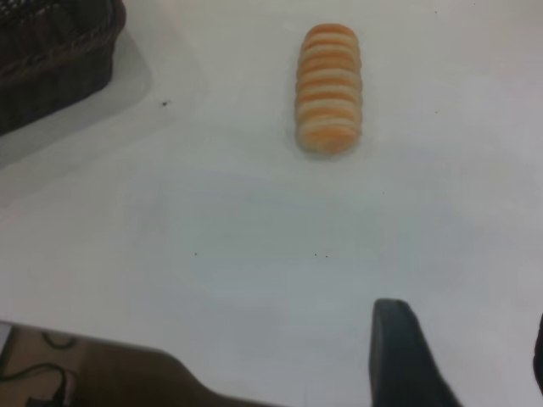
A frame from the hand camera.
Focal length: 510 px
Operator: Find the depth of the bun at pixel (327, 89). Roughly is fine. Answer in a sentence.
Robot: It's roughly 19 inches from the lens.
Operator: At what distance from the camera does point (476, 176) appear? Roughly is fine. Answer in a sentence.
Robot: The camera is 19 inches from point (476, 176).
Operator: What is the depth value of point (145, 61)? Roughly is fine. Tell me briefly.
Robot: Around 22 inches.
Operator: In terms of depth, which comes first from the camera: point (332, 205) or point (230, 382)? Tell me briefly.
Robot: Looks like point (230, 382).
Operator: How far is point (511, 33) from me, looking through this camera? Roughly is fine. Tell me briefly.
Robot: Estimated at 22 inches.
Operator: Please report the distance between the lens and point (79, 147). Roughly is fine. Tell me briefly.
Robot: Depth: 20 inches.
